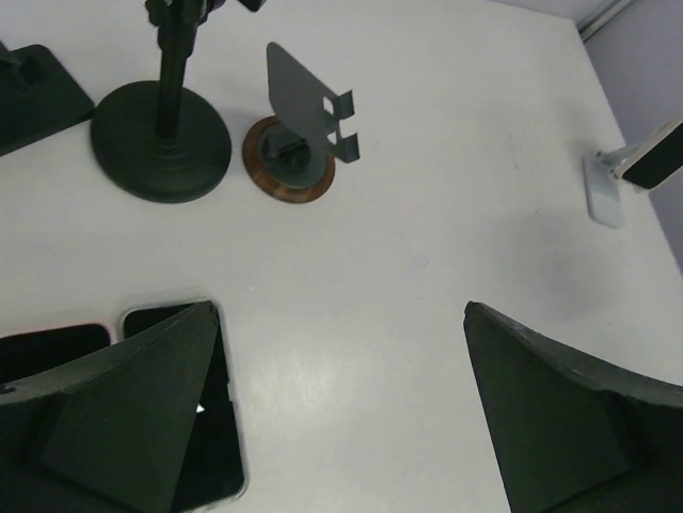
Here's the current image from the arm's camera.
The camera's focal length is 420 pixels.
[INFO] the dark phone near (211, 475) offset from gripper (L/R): 9.3 cm left.
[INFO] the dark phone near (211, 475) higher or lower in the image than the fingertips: Lower.
